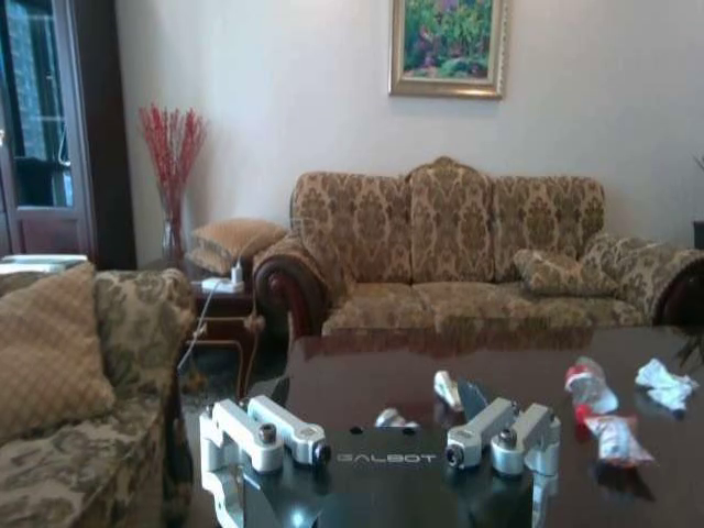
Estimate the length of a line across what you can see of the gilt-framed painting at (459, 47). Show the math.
Physical size ≈ 80.7 cm
Opposite edges: (390, 45), (506, 49)
Apparent size = √((506 − 390)² + (49 − 45)²) = 116 px
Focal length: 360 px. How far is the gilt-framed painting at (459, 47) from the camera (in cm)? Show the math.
Distance = focal length × physical size ÷ apparent size = 360 × 80.7 ÷ 116 = 250.4 cm
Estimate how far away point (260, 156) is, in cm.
250.0
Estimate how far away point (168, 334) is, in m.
1.149
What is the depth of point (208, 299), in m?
1.757
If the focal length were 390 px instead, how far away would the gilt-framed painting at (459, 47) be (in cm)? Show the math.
Distance = focal length × physical size ÷ apparent size = 390 × 80.7 ÷ 116 = 271.3 cm
